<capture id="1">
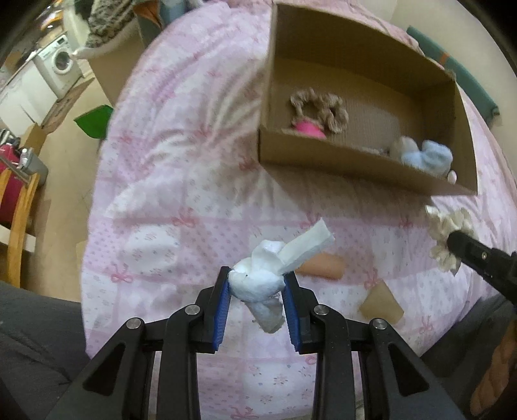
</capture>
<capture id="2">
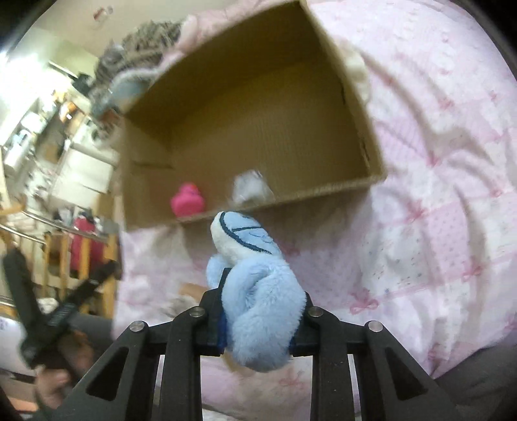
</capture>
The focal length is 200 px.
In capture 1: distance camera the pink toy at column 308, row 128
Around 19.8 cm.
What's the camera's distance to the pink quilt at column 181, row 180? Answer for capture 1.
Around 19.0 cm.
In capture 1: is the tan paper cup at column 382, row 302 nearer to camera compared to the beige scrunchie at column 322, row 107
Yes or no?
Yes.
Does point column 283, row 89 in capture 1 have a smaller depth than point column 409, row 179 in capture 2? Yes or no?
No.
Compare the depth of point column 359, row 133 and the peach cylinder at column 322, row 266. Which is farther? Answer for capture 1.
Point column 359, row 133.
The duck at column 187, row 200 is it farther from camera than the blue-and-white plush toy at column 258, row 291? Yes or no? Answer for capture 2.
Yes.
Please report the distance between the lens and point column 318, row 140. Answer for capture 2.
Around 19.6 cm.
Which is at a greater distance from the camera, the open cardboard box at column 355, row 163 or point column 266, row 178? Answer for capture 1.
Point column 266, row 178.
